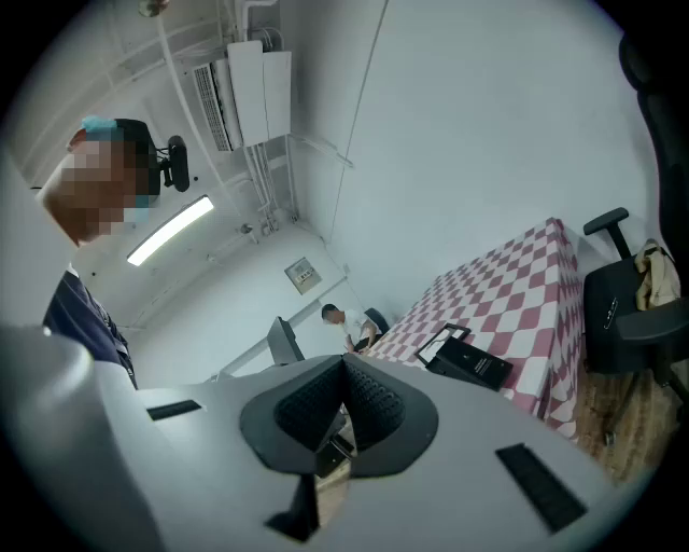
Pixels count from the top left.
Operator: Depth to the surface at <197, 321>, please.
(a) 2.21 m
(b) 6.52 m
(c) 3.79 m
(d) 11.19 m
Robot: (a)
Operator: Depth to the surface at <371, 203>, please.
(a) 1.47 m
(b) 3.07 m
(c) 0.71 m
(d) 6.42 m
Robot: (a)
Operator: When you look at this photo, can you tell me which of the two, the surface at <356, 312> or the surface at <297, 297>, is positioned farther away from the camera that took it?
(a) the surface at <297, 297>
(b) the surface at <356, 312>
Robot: (a)
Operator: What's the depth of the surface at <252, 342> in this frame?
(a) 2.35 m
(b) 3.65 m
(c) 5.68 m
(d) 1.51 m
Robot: (a)
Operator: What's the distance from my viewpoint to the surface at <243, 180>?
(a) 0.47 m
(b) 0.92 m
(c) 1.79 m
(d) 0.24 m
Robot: (c)
